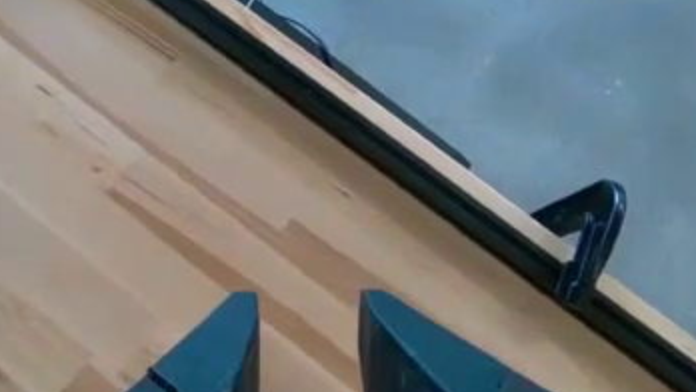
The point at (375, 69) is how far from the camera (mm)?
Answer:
~1500 millimeters.
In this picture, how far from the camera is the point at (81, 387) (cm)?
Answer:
~41.0 centimeters.
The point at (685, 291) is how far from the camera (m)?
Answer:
~1.503 meters.
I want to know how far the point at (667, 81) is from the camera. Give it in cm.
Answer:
~165.7 centimeters.
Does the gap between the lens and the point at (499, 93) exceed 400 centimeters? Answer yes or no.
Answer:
No.
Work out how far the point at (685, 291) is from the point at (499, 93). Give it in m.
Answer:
~0.581 meters.
